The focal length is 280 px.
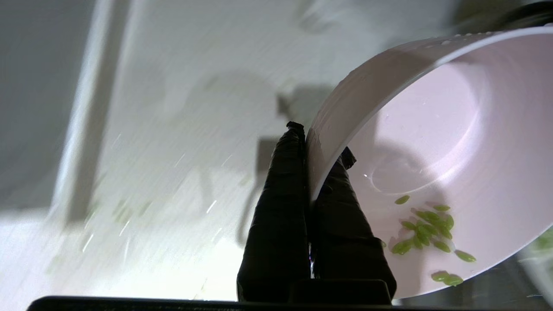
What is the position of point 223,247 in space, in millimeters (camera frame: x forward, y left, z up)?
(362, 69, -111)

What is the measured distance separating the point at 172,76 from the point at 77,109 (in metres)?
0.125

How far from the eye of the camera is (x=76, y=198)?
0.325m

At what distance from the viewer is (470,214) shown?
0.562 feet

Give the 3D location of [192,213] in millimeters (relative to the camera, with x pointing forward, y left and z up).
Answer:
(365, 110, -68)

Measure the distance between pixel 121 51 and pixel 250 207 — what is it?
0.274 m

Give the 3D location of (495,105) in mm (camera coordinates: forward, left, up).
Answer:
(150, -118, 30)

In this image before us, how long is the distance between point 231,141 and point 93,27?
0.697ft

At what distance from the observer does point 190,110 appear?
1.271 ft

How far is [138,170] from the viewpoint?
367mm

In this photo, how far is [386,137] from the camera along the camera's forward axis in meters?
0.165

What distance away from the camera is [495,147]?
161 millimetres

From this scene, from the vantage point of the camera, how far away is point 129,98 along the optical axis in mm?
382

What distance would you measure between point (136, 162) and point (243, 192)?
0.146m

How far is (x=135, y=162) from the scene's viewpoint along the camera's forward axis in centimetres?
36.8

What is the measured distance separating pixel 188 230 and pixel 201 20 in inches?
11.75

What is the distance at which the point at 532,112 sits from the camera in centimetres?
13.9

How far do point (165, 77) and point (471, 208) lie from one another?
1.253 feet
